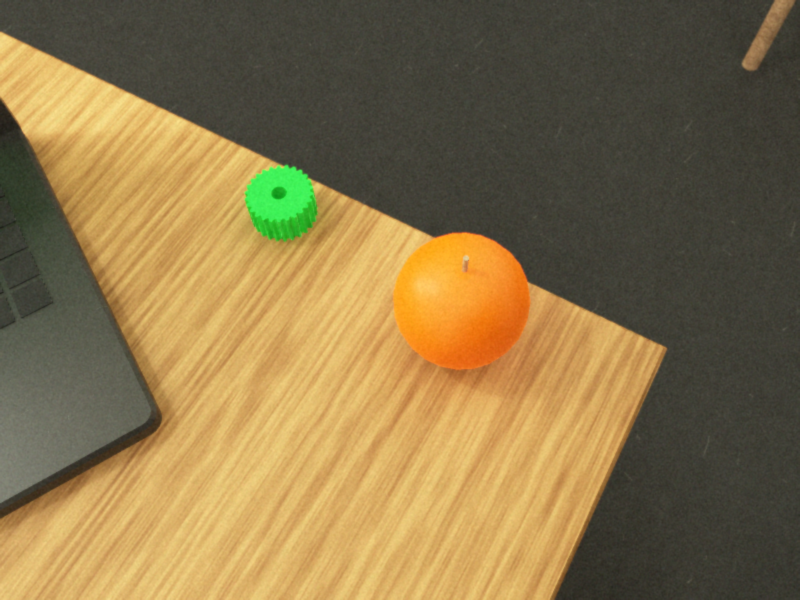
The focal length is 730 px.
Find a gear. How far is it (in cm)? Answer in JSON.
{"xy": [281, 203], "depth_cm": 37.7}
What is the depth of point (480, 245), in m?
0.322
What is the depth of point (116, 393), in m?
0.339
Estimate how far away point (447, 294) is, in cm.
30.9
